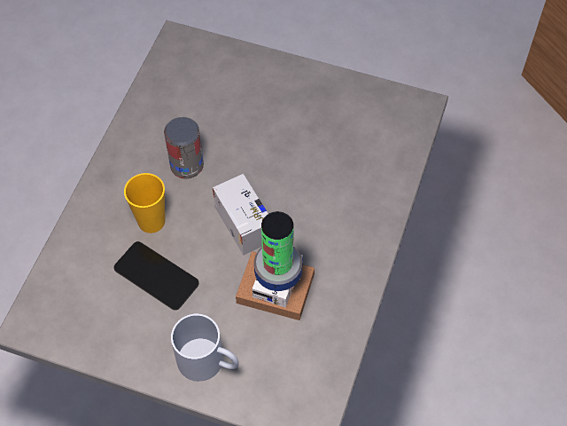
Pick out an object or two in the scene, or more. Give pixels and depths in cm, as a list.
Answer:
- cup [146,195]: 183.8 cm
- can [277,242]: 159.0 cm

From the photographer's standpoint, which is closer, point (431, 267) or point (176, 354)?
point (176, 354)

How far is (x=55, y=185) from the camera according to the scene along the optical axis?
2640mm

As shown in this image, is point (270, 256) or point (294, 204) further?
point (294, 204)

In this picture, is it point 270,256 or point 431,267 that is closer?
point 270,256

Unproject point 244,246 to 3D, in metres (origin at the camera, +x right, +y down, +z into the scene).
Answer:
(-0.073, 0.061, 1.801)

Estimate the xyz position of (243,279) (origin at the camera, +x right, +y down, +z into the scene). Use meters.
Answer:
(-0.073, 0.120, 1.770)

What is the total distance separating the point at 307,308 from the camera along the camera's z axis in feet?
5.818

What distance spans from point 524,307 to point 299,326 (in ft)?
2.969

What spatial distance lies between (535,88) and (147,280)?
147.6 cm

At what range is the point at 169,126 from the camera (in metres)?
1.831

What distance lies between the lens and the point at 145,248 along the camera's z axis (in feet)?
5.998

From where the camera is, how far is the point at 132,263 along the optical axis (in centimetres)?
181.2

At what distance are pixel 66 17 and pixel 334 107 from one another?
4.155 ft

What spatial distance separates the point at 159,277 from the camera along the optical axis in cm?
179.7

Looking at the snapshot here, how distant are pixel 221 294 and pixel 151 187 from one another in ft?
0.781

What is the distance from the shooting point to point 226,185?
1822 millimetres

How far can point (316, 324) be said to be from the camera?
1757mm
